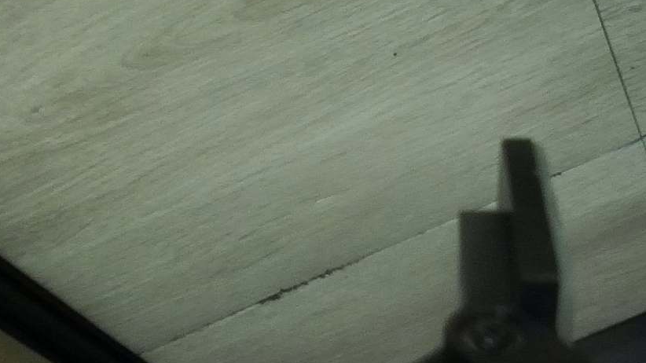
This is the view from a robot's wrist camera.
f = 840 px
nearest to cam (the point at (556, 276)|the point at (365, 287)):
the point at (556, 276)
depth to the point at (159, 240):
446 mm
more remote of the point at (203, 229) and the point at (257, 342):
the point at (257, 342)
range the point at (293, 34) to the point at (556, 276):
262 mm
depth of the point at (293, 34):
357 mm
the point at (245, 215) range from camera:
437 mm
